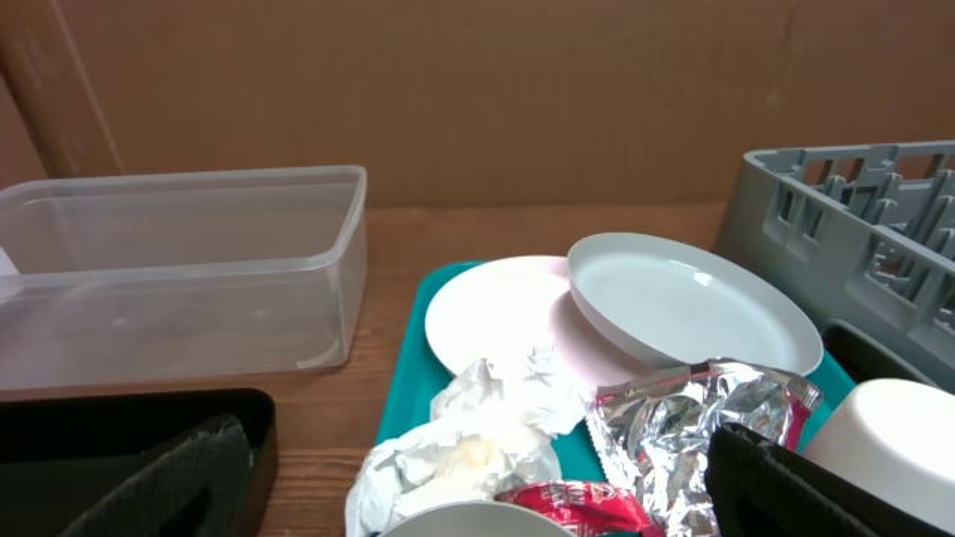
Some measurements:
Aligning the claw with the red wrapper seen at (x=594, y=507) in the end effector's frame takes 2 in right and 5 in down.
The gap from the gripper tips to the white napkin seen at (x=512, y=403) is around 6 in.
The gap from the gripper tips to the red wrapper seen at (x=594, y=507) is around 7 in.
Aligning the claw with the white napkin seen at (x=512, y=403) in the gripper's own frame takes 1 in right and 4 in down.
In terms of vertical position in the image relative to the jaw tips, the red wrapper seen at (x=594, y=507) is further down.
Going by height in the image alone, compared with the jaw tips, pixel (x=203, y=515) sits lower.
